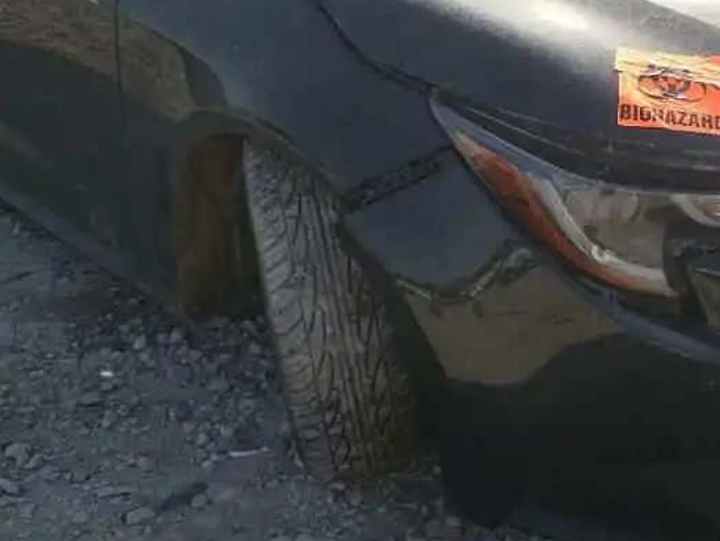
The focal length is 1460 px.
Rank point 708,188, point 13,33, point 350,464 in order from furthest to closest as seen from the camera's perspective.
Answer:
point 13,33
point 350,464
point 708,188

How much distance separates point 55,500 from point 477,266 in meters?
1.14

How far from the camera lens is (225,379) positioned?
327 cm

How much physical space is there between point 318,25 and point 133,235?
0.79 metres

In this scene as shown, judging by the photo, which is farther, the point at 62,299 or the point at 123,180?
the point at 62,299

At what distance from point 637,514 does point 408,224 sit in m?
0.58

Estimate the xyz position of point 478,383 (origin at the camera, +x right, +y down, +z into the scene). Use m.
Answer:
(0.19, 0.18, 2.35)

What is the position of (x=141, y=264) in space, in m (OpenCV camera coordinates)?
(-0.46, -0.01, 3.10)

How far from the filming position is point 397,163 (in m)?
2.35

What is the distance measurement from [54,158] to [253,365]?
64 cm

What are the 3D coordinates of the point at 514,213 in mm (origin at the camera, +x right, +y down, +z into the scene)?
(238, -87, 2235)

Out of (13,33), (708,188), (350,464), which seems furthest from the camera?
(13,33)

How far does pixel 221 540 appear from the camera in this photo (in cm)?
279

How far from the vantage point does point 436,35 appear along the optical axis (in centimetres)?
237

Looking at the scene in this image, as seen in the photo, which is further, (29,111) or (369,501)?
(29,111)

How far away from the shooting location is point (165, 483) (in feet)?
9.74

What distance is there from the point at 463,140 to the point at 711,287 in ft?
1.45

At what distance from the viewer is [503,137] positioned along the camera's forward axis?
225 cm

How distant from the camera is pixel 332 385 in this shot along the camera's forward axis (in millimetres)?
2662

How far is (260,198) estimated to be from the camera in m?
2.68

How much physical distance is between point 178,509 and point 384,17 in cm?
107

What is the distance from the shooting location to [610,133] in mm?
2179

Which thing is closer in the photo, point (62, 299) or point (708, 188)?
point (708, 188)
